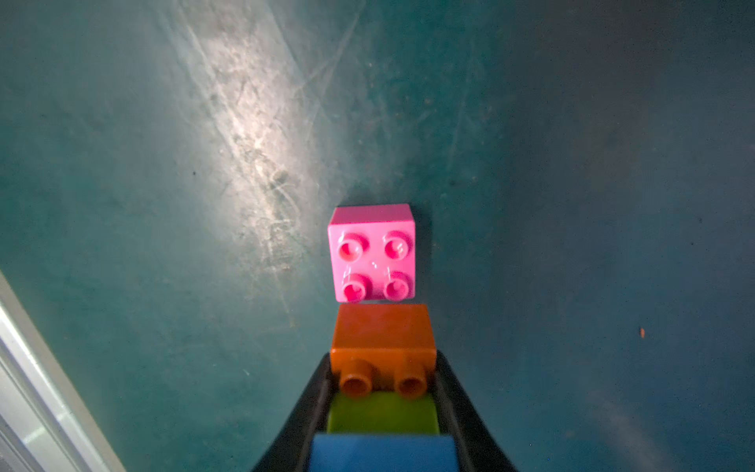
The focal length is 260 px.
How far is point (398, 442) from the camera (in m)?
0.058
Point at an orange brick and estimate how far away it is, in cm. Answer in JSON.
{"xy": [382, 330], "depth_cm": 8.1}
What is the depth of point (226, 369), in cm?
14.2
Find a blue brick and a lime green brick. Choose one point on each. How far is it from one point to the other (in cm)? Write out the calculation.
Blue brick: pixel (382, 452), depth ≈ 5.6 cm
Lime green brick: pixel (382, 413), depth ≈ 7.3 cm
Offset across the image ≈ 0.3 cm
Depth offset = 7.3 − 5.6 = 1.7 cm
Distance = √(offset across the image² + depth offset²) = √(0.3² + 1.7²) = 1.7 cm
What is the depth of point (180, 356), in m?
0.139
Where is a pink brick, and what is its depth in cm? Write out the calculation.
Pixel: (371, 253)
Edge pixels: (330, 255), (415, 251)
Apparent size = √((415 − 330)² + (255 − 251)²) = 85 px
Real size ≈ 3.1 cm
Depth = focal length × real size / apparent size = 260 × 3.1 / 85 = 9.5 cm
